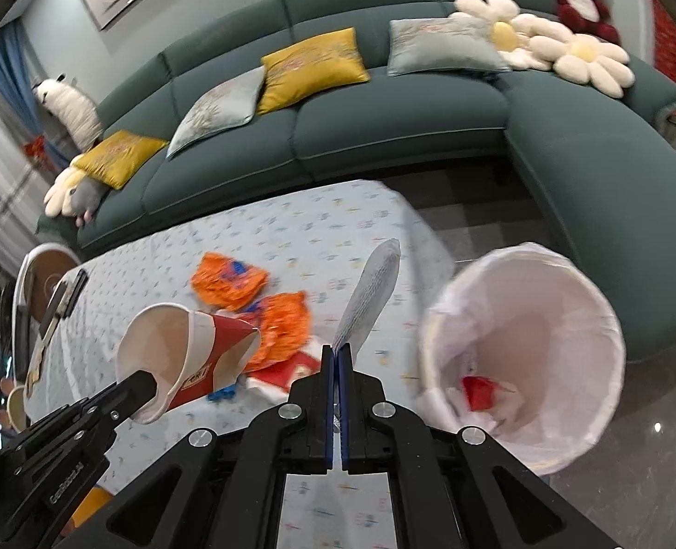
Q1. Tell me the distance from the viewpoint to the spot at pixel (363, 511). A rough figure will do.
A1. The depth is 21cm.

Q2. Which has the larger depth value, the spot at pixel (154, 138) or the spot at pixel (486, 272)?
A2. The spot at pixel (154, 138) is the more distant one.

Q3. depth from camera for the spot at pixel (425, 271)
A rough figure will do.
A3. 44cm from the camera.

